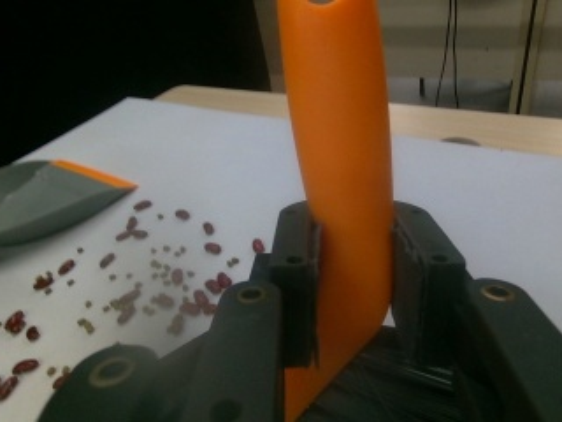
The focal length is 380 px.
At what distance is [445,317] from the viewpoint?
0.071 metres

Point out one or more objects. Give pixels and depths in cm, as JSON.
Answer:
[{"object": "dustpan", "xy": [21, 201], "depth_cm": 46.3}, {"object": "brush handle", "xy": [339, 159], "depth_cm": 8.1}]

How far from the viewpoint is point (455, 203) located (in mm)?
285

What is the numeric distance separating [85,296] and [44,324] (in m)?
0.032

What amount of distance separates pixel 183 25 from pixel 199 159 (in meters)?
0.875

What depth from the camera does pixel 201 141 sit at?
0.480 meters

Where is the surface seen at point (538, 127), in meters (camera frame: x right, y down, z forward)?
(0.263, -0.085, 0.365)

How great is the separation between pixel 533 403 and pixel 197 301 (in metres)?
0.251

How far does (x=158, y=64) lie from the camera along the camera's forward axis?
1121mm

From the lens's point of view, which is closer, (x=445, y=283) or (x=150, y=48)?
(x=445, y=283)

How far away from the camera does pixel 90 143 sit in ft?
1.844

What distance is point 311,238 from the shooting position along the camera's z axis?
0.275 ft

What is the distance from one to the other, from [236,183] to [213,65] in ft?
3.261

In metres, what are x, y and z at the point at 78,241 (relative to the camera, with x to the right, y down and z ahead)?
(-0.190, 0.029, 0.376)

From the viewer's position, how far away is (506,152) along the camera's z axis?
12.48 inches

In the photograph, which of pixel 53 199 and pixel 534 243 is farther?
pixel 53 199

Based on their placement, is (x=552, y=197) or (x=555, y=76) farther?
(x=555, y=76)

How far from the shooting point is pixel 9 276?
359mm
